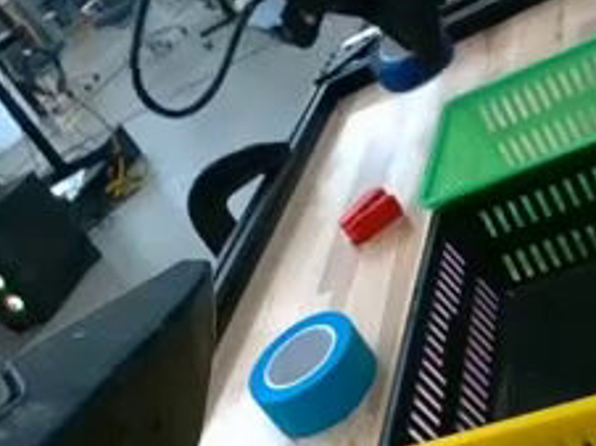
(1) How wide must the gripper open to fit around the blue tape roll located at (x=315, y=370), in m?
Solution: I'd estimate 0.058m.
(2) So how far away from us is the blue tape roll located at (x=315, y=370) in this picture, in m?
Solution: That's 0.407m.
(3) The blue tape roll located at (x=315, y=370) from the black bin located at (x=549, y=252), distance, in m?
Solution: roughly 0.124m
